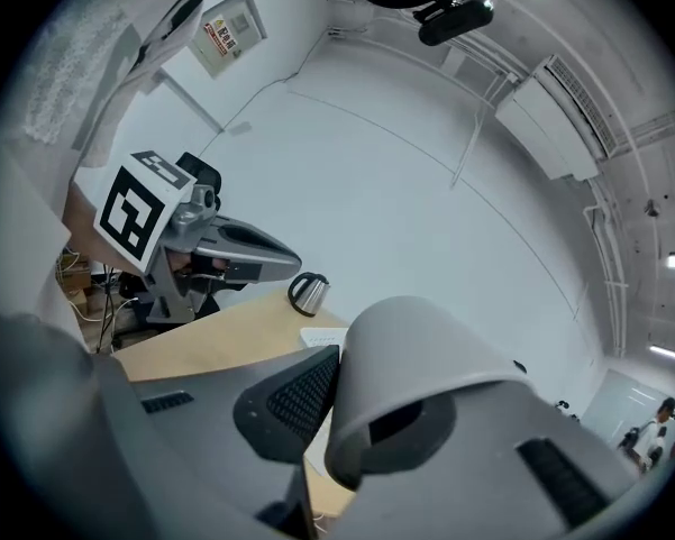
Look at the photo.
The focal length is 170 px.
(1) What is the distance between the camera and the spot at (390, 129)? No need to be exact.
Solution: It's about 107 centimetres away.
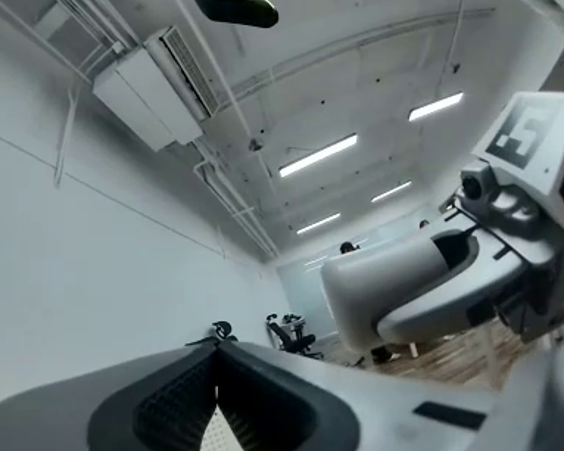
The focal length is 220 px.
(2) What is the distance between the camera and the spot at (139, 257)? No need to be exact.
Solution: It's about 134 centimetres away.
